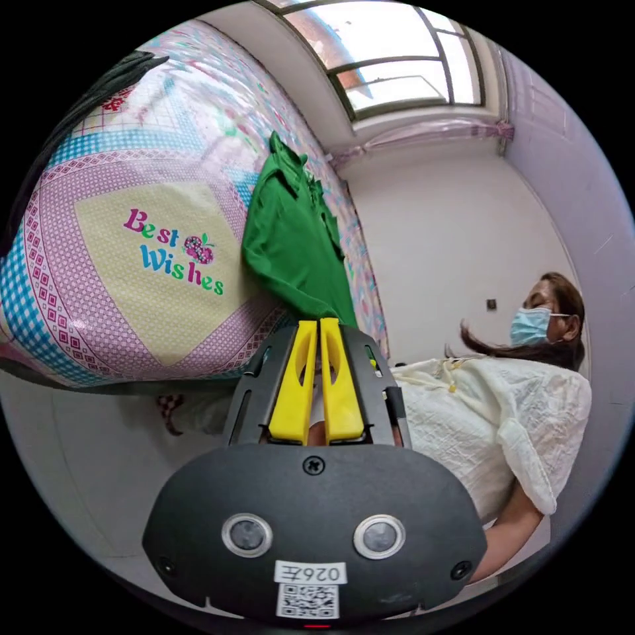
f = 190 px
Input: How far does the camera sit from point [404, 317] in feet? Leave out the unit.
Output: 5
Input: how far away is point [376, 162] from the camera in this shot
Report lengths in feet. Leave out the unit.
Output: 5
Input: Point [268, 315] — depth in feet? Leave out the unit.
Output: 1
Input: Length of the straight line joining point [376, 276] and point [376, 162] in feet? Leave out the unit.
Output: 5
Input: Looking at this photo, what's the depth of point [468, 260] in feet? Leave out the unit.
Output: 4
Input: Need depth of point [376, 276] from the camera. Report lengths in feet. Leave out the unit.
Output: 6
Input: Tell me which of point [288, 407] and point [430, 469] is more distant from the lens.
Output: point [288, 407]
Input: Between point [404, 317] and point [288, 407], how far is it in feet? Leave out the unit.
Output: 5
